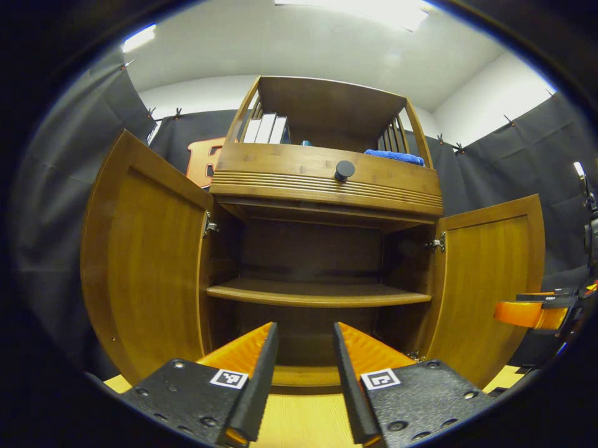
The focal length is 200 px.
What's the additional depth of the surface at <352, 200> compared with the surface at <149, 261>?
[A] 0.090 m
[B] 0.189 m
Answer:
[B] 0.189 m
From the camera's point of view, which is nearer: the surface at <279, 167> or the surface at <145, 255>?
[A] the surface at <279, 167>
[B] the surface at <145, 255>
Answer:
[B] the surface at <145, 255>
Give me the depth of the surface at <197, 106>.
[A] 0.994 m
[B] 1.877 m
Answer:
[A] 0.994 m
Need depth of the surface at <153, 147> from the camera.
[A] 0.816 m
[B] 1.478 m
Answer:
[A] 0.816 m
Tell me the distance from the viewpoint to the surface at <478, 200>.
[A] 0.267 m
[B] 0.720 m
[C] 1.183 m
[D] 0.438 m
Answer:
[B] 0.720 m
